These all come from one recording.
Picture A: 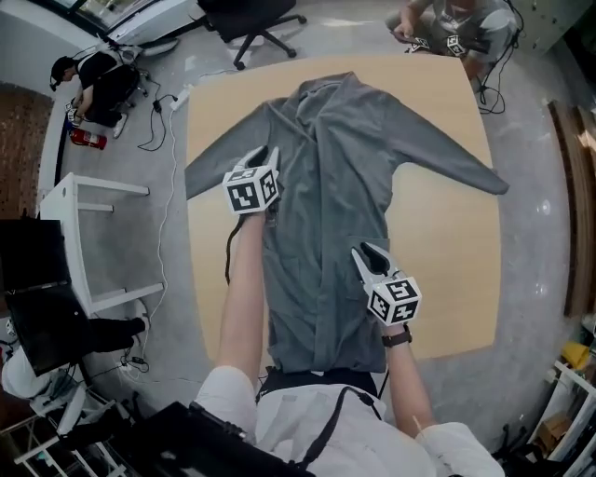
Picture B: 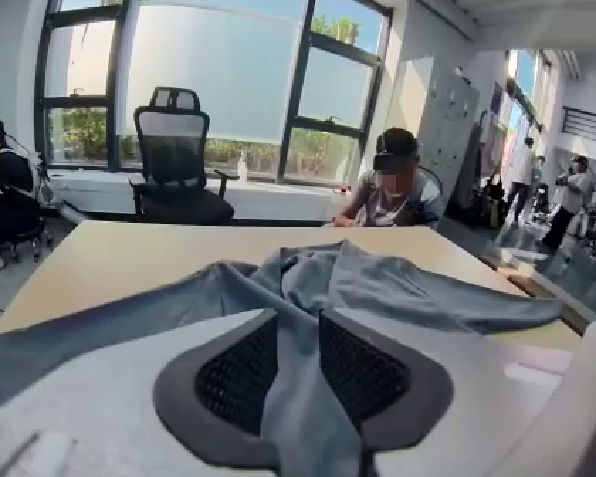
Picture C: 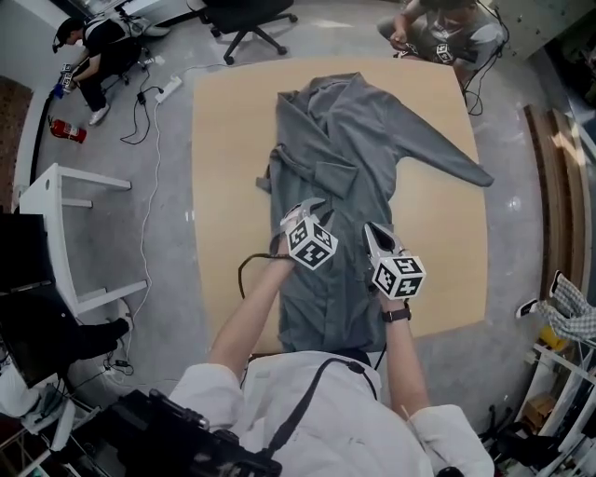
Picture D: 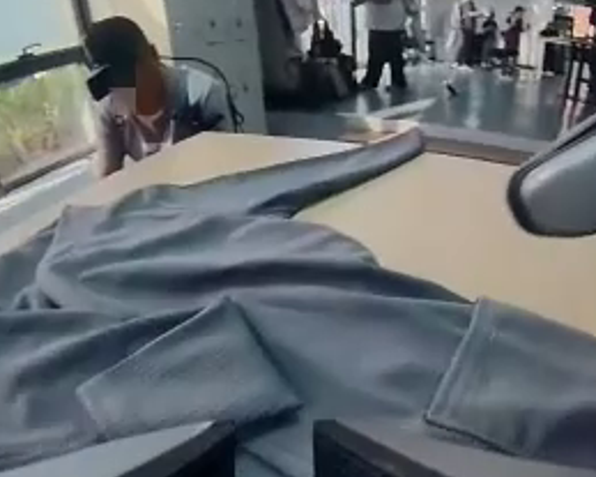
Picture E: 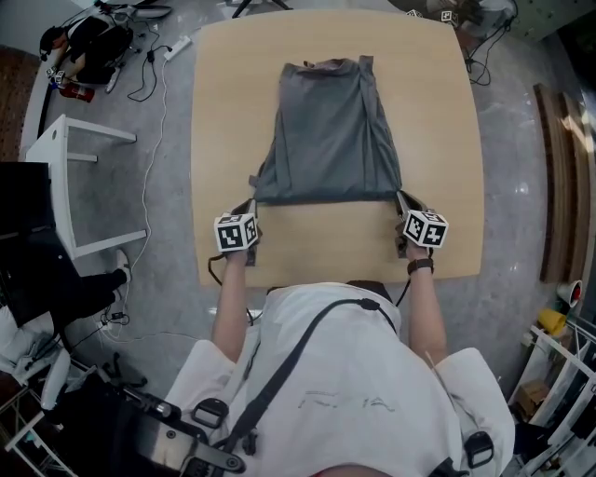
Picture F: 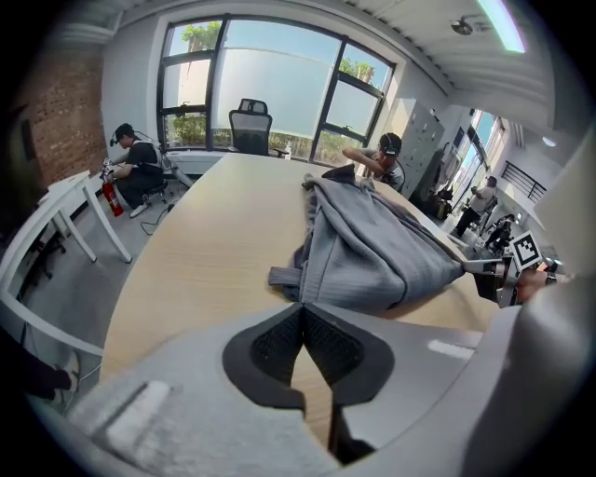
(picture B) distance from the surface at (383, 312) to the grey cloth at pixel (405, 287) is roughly 0.09 m
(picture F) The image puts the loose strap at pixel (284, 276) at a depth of 0.18 m.
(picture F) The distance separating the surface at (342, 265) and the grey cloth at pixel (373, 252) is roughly 0.05 m.
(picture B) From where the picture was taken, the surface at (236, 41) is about 1.34 m away.
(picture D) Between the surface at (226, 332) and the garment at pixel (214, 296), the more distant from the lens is the garment at pixel (214, 296).
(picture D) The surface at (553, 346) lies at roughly 0.21 m from the camera.
